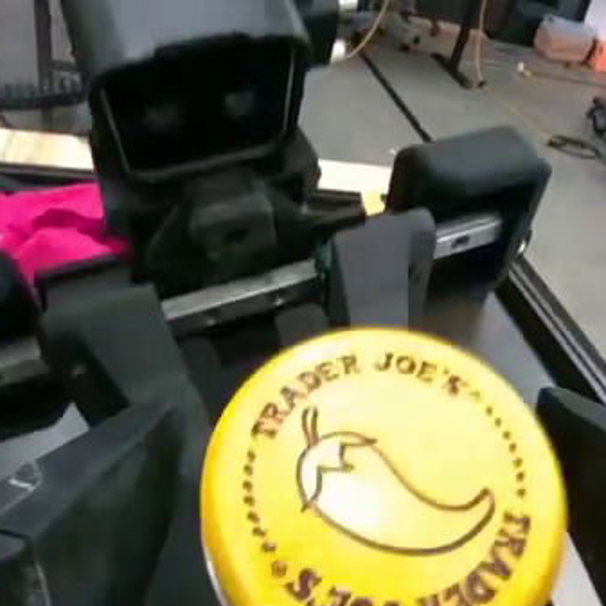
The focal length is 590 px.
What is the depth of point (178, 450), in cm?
10.2
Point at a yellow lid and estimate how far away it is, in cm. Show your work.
Position in the image: (383, 497)
Edges: (202, 488), (561, 488)
Span in the image = 561 − 202 = 359 px
Actual span ≈ 4.9 cm
Depth = focal length × actual span / span in the image = 590 × 4.9 / 359 = 8.1 cm
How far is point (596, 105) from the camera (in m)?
3.912
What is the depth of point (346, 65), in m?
4.131
